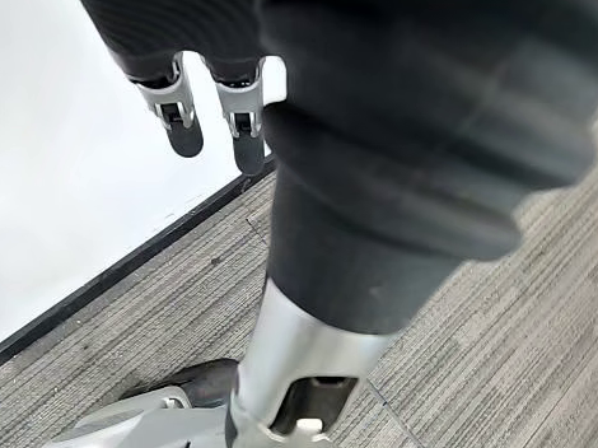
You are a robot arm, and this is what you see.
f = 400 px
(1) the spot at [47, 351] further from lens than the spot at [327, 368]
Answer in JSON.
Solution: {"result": true}
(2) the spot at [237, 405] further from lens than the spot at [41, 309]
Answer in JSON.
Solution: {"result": false}
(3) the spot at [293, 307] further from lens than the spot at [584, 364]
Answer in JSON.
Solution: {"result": false}
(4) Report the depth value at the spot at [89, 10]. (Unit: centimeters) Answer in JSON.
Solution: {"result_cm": 8.7}
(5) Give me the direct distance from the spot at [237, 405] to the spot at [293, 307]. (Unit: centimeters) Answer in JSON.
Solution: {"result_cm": 3.4}
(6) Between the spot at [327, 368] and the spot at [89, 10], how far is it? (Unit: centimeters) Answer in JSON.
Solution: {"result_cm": 8.8}
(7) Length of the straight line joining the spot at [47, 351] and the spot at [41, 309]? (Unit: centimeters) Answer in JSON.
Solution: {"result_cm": 5.8}
